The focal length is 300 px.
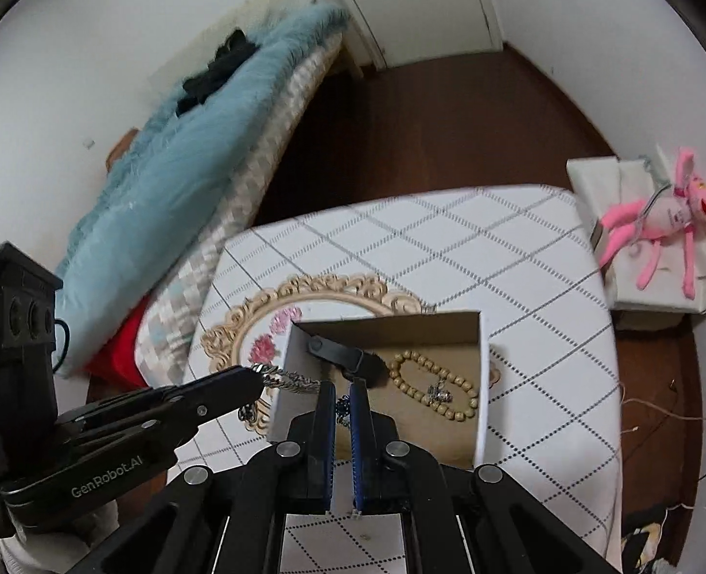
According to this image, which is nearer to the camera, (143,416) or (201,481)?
(201,481)

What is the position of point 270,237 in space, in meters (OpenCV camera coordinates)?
(-0.135, -0.082, 0.476)

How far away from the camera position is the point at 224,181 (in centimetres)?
58.6

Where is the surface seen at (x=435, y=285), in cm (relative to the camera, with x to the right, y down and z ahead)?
(9.1, -0.2, 32.2)

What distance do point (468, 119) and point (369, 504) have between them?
4.681ft

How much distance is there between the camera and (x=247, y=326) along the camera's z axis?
1.322 feet

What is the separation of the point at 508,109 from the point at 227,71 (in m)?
1.289

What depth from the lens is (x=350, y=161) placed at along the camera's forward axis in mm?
1245

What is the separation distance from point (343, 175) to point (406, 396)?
3.629 feet

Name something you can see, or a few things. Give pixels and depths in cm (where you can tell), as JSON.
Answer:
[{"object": "bed", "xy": [174, 168], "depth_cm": 50.2}, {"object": "thin silver chain", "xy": [343, 411]}, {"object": "box", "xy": [482, 372], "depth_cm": 19.4}, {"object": "pink plush toy", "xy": [655, 226]}, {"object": "wooden bead bracelet", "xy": [434, 386]}]

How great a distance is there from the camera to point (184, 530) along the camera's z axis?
40 mm

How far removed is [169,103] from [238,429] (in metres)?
1.998

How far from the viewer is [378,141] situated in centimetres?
124.9

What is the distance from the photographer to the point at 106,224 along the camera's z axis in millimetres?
448

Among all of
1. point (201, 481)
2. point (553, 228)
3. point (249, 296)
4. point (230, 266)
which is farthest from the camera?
point (230, 266)

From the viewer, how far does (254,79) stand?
2.431ft

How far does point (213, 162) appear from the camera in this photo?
538mm

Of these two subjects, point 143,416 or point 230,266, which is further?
point 230,266
